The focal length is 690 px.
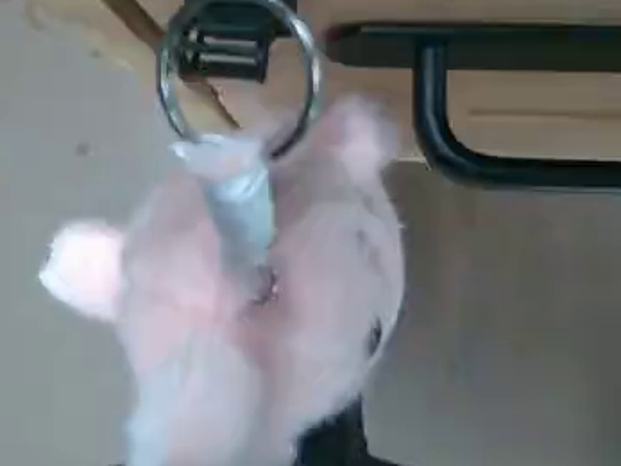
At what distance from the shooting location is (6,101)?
16.35 inches

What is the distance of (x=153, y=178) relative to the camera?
41.2 centimetres

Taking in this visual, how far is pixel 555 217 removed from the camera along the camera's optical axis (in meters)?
0.402

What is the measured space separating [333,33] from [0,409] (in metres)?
0.355

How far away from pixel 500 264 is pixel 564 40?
0.269 metres

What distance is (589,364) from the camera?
0.401 m

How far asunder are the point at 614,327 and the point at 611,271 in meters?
0.032

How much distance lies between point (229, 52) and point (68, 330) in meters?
0.325

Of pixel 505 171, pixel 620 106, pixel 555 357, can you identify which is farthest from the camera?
pixel 555 357

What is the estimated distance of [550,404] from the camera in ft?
1.320

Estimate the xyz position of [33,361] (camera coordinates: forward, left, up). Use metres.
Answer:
(0.414, 0.164, -0.075)

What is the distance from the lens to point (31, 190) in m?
0.415

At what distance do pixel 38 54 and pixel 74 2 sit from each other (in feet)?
1.032

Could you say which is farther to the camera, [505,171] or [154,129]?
[154,129]

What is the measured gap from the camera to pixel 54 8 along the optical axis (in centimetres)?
13.5

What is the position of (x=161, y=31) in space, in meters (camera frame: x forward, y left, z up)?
(0.158, 0.034, 0.047)

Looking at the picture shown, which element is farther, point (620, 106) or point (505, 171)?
point (620, 106)

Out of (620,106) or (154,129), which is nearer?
(620,106)

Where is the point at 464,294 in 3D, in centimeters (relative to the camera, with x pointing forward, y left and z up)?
(40.4, -8.9, -3.5)

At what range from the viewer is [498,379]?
1.324 feet

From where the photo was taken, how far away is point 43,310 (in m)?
0.414

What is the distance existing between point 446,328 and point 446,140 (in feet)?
0.876

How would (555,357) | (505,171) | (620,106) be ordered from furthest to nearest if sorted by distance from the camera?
1. (555,357)
2. (620,106)
3. (505,171)
